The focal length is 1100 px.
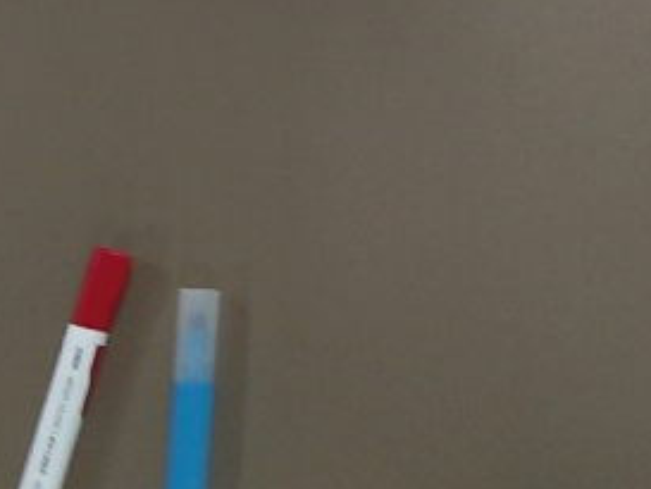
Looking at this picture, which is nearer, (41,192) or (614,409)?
(614,409)

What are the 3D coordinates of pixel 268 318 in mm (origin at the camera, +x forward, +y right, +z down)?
(422, -22, 28)

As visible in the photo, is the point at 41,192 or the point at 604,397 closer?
the point at 604,397

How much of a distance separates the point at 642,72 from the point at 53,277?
0.786 feet

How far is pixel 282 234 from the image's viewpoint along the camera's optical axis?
0.423m

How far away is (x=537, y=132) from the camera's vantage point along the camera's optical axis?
0.412 meters

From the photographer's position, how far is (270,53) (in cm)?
42.8

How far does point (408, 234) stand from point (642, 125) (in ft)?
0.317

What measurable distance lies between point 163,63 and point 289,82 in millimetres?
51

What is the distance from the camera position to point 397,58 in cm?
42.1

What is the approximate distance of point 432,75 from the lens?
1.374ft

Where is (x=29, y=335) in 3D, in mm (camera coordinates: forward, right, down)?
(435, -115, 35)

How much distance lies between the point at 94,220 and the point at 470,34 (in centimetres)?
16.3

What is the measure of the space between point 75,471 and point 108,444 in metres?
0.016

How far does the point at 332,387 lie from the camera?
417mm

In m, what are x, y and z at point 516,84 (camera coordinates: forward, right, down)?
(0.414, 0.073, -0.061)

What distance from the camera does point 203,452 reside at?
0.414 m

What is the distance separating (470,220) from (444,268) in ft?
0.067

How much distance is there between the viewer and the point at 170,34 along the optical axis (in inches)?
17.09

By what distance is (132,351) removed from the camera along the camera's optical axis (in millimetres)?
428

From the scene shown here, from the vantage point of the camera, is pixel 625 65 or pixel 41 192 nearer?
pixel 625 65
